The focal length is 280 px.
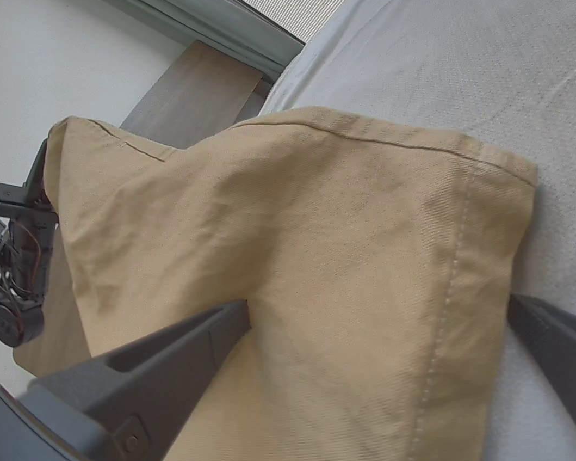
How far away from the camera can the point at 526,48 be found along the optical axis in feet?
0.246

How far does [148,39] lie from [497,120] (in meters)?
1.654

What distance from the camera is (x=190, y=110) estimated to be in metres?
1.158

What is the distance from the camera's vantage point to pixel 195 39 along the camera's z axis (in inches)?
48.23

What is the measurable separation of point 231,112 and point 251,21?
422 mm

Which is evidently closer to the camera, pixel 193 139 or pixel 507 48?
pixel 507 48

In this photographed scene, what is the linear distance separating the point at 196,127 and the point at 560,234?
1264 mm

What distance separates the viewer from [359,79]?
0.849ft

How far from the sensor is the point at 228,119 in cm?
121.3

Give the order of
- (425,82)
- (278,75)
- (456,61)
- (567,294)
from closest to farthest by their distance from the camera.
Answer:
(567,294) → (456,61) → (425,82) → (278,75)

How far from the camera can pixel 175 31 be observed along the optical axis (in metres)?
1.202

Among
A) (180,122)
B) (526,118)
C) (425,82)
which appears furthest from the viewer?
(180,122)

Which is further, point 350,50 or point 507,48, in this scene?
point 350,50

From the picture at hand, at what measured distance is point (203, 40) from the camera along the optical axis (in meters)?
1.203

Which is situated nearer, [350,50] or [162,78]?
[350,50]

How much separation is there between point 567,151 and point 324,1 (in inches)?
51.67

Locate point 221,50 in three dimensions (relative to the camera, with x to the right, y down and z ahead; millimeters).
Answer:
(-374, -841, 1231)

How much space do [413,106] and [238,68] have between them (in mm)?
1383

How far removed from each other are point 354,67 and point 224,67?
1.198 metres

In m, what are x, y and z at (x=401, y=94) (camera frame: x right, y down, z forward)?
(0.075, -0.093, 0.168)

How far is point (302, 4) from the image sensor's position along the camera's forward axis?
1013mm

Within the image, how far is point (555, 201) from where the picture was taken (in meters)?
0.058

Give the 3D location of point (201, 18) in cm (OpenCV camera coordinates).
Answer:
(-45.9, -91.0, 108.0)
